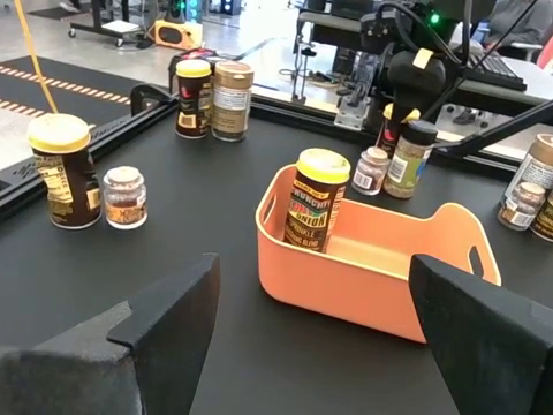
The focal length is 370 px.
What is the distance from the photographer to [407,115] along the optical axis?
481mm

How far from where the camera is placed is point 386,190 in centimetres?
54.3

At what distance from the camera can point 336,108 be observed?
2.542 ft

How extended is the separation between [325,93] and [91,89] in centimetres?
202.5

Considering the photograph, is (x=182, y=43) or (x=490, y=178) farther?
(x=182, y=43)

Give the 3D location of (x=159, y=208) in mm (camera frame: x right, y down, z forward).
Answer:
(-135, 1, 432)

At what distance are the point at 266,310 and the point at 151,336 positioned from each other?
0.917ft

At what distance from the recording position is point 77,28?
4070 millimetres

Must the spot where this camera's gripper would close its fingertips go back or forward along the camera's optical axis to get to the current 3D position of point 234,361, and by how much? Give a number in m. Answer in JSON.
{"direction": "forward", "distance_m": 0.179}

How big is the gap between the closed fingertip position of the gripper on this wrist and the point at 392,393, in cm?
23.0

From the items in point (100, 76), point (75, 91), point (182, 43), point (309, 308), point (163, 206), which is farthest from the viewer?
point (182, 43)

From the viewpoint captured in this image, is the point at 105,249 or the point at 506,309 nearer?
the point at 506,309

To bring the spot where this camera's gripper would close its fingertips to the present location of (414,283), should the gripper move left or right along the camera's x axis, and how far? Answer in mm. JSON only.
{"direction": "right", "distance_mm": 28}

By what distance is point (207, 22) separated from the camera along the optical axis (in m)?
5.011

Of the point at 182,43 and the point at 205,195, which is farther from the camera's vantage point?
the point at 182,43

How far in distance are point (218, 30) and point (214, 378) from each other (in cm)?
510.3

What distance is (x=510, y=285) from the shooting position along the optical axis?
1.360 feet

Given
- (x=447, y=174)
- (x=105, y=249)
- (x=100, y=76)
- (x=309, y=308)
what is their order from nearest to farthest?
(x=309, y=308)
(x=105, y=249)
(x=447, y=174)
(x=100, y=76)

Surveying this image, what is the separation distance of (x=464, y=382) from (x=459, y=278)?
0.022 meters

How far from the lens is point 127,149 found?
53.1cm

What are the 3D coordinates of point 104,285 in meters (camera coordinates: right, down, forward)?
(-0.152, 0.069, 0.329)

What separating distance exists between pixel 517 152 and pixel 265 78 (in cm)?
300.8

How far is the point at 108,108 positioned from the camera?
104.31 inches

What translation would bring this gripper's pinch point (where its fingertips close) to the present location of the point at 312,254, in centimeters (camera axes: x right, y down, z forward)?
(1.6, 1.5, 17.3)

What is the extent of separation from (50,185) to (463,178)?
59.7cm

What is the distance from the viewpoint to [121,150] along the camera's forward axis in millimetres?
525

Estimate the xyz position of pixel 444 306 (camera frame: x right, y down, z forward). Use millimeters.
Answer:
(39, 23, 86)
